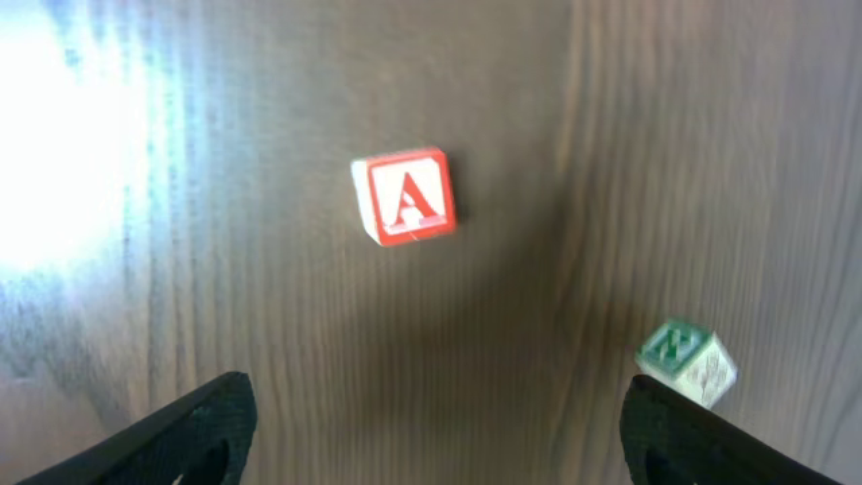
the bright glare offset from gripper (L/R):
left: 12 centimetres
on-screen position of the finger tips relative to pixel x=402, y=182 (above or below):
below
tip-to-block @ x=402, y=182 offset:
left: 1 centimetre, up: 2 centimetres, forward: 8 centimetres
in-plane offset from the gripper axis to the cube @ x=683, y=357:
right: 13 centimetres, down: 8 centimetres
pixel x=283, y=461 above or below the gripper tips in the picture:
below
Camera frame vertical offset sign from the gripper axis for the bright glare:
up
